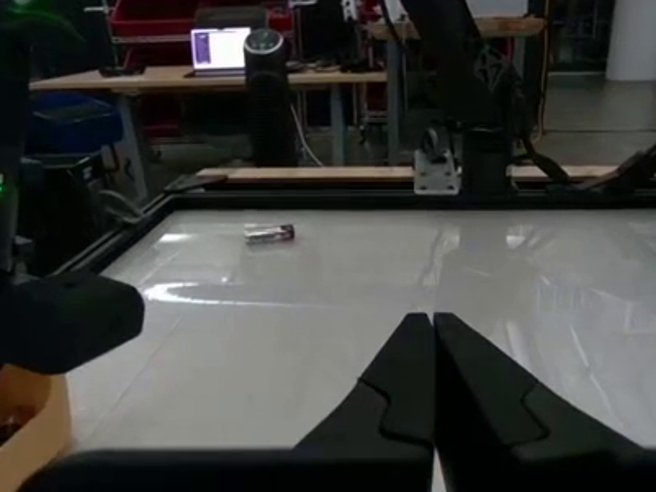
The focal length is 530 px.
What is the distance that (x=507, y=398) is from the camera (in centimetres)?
6.7

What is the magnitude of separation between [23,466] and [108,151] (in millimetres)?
3417

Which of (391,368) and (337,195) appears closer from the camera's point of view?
(391,368)

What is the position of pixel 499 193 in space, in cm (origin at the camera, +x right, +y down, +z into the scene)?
(19.3, -5.9, 57.9)

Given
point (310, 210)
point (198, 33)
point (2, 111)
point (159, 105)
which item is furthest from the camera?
point (159, 105)

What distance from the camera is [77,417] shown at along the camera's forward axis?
31.4 centimetres

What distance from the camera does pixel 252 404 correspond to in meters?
0.313

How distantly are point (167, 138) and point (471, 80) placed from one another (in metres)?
3.218

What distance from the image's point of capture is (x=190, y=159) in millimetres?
3586

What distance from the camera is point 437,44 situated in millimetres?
484

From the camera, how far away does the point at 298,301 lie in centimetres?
42.0

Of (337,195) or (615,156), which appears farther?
(615,156)

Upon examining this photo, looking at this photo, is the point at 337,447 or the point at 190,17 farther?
the point at 190,17

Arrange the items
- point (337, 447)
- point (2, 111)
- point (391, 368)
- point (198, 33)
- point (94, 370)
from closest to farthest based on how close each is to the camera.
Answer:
point (337, 447), point (391, 368), point (2, 111), point (94, 370), point (198, 33)

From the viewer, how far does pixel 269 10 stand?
3471mm

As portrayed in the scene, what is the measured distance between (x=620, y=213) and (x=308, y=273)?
0.341 m

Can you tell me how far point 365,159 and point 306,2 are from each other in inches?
41.89

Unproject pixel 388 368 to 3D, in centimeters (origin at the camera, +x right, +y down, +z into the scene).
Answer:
(0.9, 1.8, 7.8)

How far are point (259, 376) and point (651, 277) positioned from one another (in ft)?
1.061

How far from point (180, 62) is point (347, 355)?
3.638 m

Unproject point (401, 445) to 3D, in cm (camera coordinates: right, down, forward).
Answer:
(0.8, 2.2, 5.7)

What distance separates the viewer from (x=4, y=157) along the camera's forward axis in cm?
24.8

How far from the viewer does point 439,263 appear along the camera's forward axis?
1.518ft
